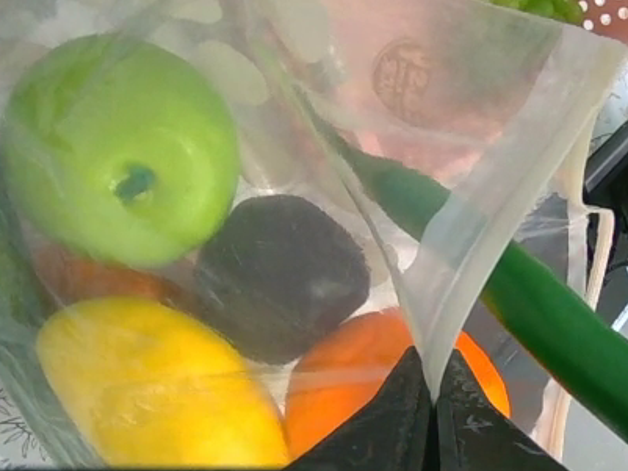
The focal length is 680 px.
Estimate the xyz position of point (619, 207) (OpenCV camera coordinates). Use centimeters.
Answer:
(25.8, -2.5, 53.8)

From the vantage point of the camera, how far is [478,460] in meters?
0.081

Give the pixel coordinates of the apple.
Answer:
(122,143)

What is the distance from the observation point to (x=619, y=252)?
1.769 ft

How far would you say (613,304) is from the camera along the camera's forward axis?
543 millimetres

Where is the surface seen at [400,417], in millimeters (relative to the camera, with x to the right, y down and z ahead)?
(13, 27, 99)

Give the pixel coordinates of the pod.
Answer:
[606, 362]

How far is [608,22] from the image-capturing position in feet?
1.594

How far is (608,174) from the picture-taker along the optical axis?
0.542 metres

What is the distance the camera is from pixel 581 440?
0.520 meters

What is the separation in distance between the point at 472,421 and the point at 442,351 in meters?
0.027

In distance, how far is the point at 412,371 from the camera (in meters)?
0.123

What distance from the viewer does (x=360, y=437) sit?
92mm
